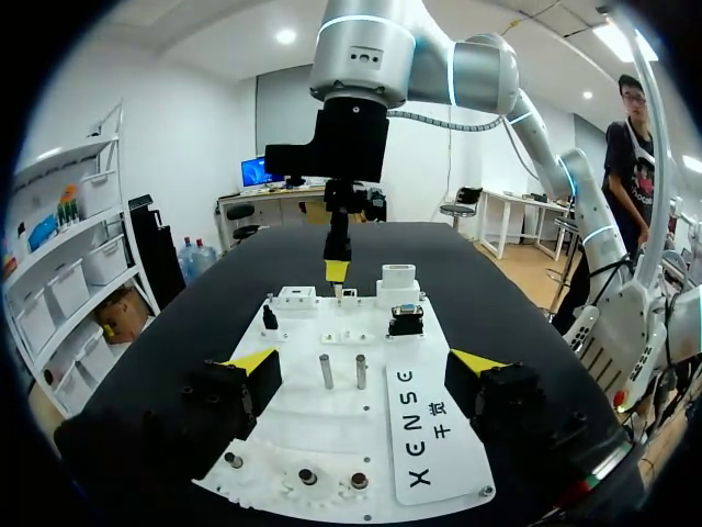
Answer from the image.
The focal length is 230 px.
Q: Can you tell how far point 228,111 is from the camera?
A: approx. 82 inches
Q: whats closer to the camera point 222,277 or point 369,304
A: point 369,304
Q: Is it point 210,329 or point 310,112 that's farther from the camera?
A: point 310,112
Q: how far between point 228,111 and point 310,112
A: approx. 44 inches
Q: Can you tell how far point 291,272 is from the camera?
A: approx. 18 inches
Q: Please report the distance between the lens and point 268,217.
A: approx. 109 inches
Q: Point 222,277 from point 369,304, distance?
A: approx. 13 inches
